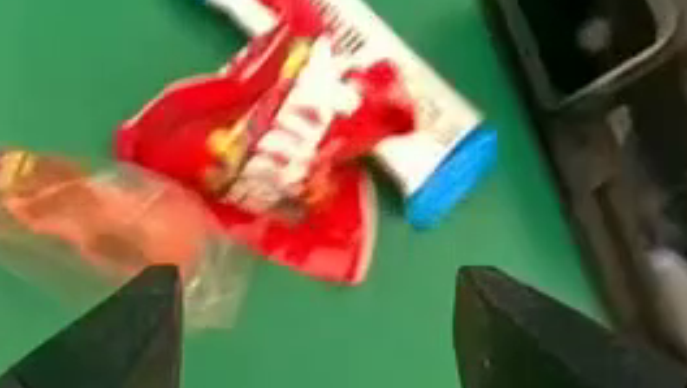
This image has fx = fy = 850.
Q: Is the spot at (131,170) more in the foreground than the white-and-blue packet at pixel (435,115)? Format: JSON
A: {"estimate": true}
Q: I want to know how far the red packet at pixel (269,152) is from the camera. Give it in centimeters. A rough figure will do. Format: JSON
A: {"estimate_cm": 17}
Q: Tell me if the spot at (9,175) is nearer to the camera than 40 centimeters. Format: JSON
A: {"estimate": true}
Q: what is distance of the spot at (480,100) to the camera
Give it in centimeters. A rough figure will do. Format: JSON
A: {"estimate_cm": 24}
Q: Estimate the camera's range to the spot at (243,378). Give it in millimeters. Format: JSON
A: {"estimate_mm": 189}
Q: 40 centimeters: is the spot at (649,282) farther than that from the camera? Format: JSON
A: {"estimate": false}
